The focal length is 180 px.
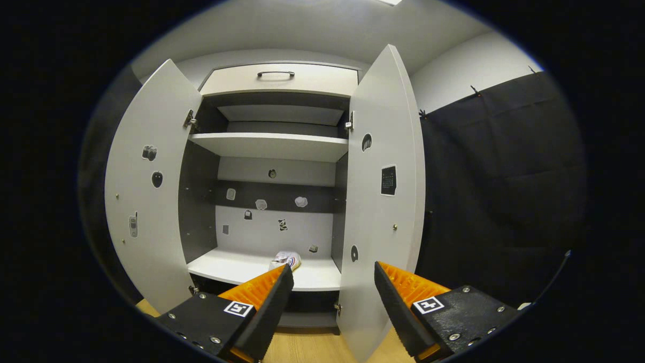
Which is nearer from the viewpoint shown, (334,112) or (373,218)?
(373,218)

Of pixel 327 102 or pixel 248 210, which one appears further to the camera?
pixel 248 210

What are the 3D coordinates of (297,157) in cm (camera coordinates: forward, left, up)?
(63.4, 9.4, 10.3)

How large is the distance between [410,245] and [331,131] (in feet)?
2.111

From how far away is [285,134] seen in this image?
41.8cm

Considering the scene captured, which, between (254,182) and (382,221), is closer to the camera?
(382,221)

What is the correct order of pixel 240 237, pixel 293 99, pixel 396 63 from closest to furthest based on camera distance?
pixel 396 63
pixel 293 99
pixel 240 237

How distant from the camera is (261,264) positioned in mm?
543

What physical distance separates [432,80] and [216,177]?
248.9 cm

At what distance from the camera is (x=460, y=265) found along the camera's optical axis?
59.5cm

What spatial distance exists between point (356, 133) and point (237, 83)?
0.410 m

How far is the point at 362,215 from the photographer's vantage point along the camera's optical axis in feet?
0.956

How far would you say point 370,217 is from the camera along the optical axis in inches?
10.01

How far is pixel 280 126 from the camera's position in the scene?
0.664m

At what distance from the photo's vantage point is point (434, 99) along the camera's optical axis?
1.494 meters

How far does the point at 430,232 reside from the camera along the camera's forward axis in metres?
0.887

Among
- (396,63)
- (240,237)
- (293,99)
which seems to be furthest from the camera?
(240,237)

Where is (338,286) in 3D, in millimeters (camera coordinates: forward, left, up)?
(420, -44, -357)

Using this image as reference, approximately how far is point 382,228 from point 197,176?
1.939ft

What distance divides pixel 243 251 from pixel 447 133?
1.398 m

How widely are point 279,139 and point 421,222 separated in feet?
1.265

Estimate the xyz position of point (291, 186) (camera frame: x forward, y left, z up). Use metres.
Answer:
(0.708, 0.131, -0.023)

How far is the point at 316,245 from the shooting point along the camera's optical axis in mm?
712
